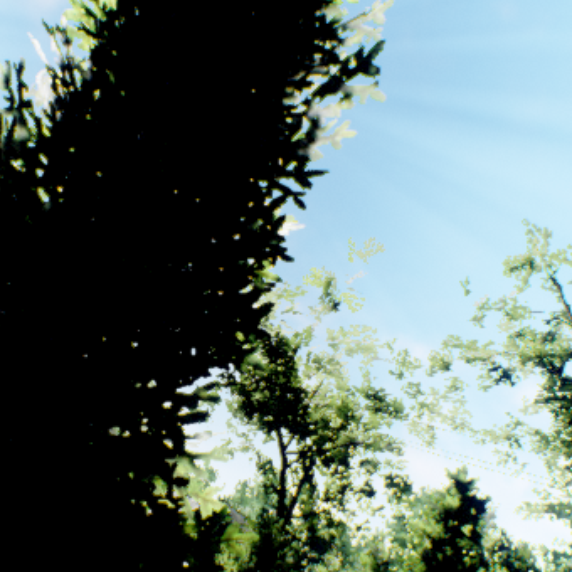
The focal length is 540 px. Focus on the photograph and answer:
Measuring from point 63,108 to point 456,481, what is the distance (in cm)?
6496

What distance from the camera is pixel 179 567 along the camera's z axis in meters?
4.99

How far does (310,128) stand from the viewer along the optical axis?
28.9 ft

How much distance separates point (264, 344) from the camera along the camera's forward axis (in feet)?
70.3

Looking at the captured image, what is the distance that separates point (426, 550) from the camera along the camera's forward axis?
60.0m

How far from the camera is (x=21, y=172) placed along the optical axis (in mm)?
6608

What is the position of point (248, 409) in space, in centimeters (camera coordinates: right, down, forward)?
(-188, 586, 2472)

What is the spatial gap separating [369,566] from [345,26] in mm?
70722

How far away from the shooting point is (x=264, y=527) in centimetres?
1923

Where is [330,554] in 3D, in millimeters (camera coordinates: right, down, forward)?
(5660, 36181, 70823)

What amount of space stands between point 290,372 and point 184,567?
1716 cm

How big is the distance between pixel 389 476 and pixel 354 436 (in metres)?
2.94

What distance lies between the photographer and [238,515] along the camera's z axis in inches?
1345

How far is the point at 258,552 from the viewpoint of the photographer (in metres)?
18.5

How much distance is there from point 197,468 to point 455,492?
61.9 m

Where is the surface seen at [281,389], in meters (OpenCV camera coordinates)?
(-0.31, 4.48, 22.76)

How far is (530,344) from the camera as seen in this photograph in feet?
80.9

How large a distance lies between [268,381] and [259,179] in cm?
1557
